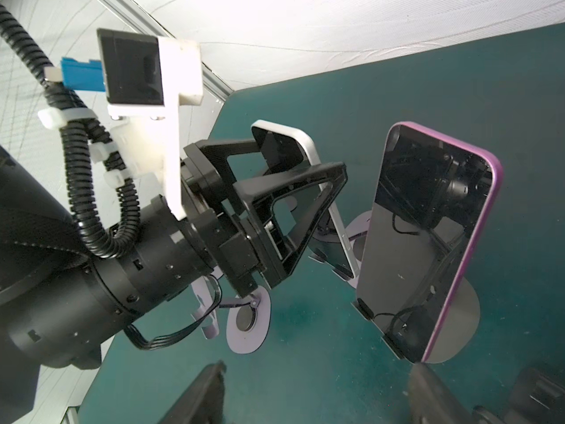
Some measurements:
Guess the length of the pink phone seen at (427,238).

14.7 cm

